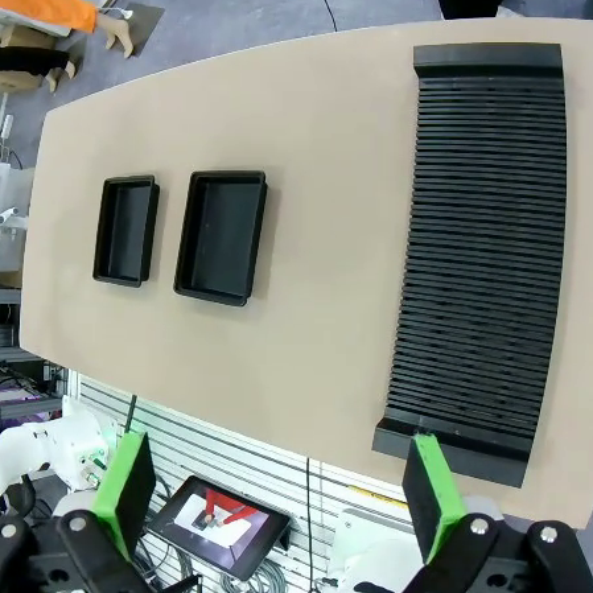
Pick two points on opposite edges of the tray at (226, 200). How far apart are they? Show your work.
True size ≈ 19.2 cm
Opposite edges: (210, 301), (230, 171)
Size in the image = √((230 - 210)² + (301 - 171)²) = 132 px
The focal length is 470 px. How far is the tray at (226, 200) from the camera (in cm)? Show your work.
Depth = focal length × true size / size in the image = 470 × 19.2 / 132 = 68.4 cm
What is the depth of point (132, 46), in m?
2.129
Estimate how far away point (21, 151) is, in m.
2.850
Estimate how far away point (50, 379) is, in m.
2.425
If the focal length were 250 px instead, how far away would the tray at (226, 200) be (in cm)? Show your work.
Depth = focal length × true size / size in the image = 250 × 19.2 / 132 = 36.4 cm
